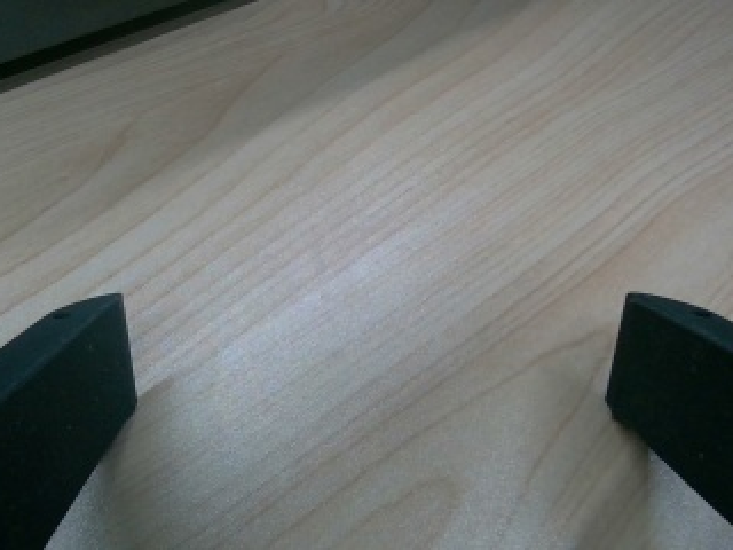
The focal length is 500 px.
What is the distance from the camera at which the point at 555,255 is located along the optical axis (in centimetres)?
11.3

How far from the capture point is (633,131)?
0.141m

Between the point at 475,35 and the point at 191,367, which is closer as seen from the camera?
the point at 191,367

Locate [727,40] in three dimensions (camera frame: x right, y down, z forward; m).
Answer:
(0.119, -0.078, 0.175)

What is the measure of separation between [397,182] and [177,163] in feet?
0.181

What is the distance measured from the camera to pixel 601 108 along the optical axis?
0.481 feet

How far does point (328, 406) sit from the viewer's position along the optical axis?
0.289 feet

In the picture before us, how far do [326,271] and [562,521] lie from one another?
6.1 cm

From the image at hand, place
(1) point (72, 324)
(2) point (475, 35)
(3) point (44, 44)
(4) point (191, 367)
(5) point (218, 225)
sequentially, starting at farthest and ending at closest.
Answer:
(2) point (475, 35) > (3) point (44, 44) > (5) point (218, 225) > (4) point (191, 367) > (1) point (72, 324)

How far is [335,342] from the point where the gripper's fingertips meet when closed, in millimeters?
20

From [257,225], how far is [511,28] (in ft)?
0.389

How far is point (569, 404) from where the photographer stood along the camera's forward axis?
9.2cm

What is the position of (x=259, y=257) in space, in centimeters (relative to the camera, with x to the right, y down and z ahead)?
(-2.3, -0.4, 10.7)

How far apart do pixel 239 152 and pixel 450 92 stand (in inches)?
2.53

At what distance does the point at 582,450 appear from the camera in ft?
0.286

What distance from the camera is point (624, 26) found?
17.7 centimetres

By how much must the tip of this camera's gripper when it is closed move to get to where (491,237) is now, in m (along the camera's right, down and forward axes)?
(0.027, -0.016, 0.001)

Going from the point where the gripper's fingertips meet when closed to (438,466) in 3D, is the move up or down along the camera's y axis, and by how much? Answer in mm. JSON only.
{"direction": "down", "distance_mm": 24}

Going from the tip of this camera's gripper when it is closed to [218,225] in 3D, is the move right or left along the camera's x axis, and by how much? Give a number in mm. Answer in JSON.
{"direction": "left", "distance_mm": 34}

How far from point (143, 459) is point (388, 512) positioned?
0.041 metres

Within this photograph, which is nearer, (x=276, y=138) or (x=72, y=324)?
(x=72, y=324)

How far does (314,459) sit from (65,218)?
0.080 meters

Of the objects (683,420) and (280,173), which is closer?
(683,420)

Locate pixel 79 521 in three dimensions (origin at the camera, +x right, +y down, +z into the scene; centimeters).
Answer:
(-4.5, 3.8, 7.3)

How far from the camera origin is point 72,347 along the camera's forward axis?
0.208ft

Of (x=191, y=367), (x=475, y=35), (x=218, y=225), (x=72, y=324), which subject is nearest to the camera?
(x=72, y=324)

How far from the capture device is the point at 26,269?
101mm
